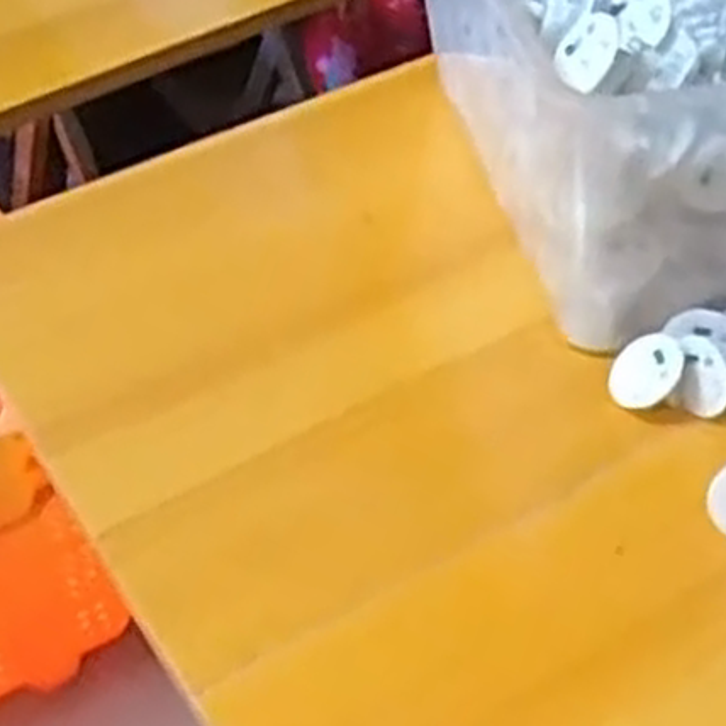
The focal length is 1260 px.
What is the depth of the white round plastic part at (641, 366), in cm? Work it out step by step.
Opposite edges: (648, 334), (647, 409)
Physical size ≈ 3.0 cm
Size in the image = √((648 - 647)² + (409 - 334)²) = 75 px
Depth = focal length · physical size / size in the image = 1260 · 3.0 / 75 = 50.4 cm
